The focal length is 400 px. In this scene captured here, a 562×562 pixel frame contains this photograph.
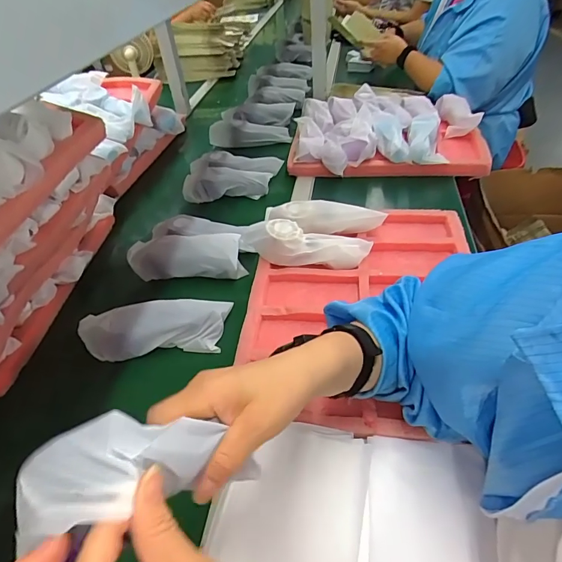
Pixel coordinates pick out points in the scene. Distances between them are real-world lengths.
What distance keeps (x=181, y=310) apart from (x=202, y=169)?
44.3 centimetres

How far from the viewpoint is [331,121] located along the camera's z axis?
3.271 feet

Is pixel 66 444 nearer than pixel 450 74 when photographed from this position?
Yes

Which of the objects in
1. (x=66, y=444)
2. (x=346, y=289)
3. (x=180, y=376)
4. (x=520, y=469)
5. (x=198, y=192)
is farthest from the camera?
(x=198, y=192)

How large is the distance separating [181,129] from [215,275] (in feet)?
2.04

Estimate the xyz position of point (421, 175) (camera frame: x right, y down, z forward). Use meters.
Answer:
(0.311, -0.234, 0.891)

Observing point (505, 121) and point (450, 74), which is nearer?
point (450, 74)

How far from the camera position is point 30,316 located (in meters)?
0.62

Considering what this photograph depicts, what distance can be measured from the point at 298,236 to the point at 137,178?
54.3 cm

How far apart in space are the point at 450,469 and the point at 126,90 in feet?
3.67

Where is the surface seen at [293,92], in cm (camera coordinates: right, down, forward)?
(4.1, -59.9, 128.1)

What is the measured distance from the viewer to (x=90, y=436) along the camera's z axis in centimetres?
21.8

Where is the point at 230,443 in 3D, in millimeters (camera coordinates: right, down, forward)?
(-32, 105, 261)

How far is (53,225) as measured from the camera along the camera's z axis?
0.61 meters

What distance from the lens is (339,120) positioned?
3.244 feet

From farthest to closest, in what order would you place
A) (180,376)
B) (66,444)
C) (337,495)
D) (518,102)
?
1. (518,102)
2. (180,376)
3. (337,495)
4. (66,444)

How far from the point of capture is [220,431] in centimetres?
26.9

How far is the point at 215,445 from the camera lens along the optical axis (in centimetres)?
26.1

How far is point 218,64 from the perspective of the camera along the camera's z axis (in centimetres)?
160.0

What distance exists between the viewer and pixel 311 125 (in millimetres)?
936

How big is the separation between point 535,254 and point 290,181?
2.267 feet

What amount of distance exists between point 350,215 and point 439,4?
3.789 feet

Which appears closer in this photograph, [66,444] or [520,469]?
[66,444]
